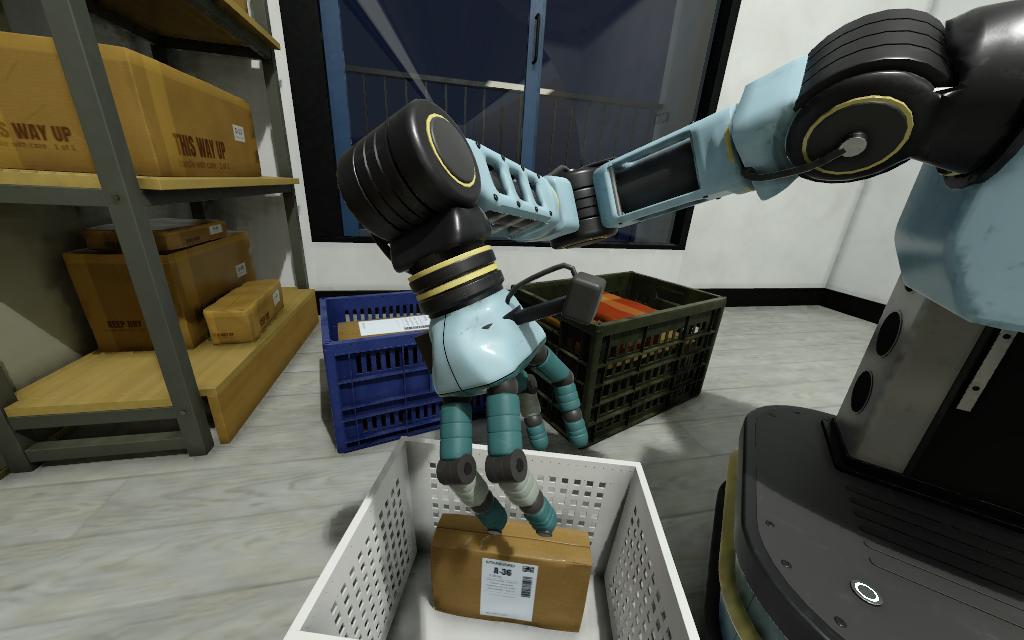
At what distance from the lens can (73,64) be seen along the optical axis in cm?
50.2

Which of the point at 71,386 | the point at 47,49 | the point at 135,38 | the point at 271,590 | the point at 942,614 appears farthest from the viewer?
the point at 135,38

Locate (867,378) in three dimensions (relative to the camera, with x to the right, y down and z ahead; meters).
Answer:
(0.467, 0.077, 0.472)

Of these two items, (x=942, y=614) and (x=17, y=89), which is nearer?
(x=942, y=614)

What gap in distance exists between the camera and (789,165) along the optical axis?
12.22 inches

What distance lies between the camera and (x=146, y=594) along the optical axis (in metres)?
0.503

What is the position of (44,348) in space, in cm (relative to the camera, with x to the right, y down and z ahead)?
(-98.2, 6.0, 75.4)

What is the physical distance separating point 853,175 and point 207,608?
0.882 metres

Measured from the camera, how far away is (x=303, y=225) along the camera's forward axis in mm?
1396

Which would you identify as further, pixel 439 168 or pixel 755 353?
pixel 755 353

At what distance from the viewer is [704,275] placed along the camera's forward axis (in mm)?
1885

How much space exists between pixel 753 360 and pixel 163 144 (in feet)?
5.772

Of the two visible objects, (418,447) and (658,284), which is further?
(658,284)

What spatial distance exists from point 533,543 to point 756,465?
0.304 meters

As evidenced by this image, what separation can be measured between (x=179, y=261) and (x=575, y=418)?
1.020 metres

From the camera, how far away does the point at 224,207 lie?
4.326 feet

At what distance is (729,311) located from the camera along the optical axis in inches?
75.00

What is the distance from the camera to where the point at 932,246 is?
0.947 feet

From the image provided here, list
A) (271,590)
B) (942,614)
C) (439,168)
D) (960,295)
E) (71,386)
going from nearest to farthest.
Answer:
1. (439,168)
2. (960,295)
3. (942,614)
4. (271,590)
5. (71,386)

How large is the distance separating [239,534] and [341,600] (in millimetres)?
368

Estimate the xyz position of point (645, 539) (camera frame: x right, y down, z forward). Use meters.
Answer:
(0.160, 0.263, 0.430)

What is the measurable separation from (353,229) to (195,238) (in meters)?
0.584

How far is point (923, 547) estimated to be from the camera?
1.199ft
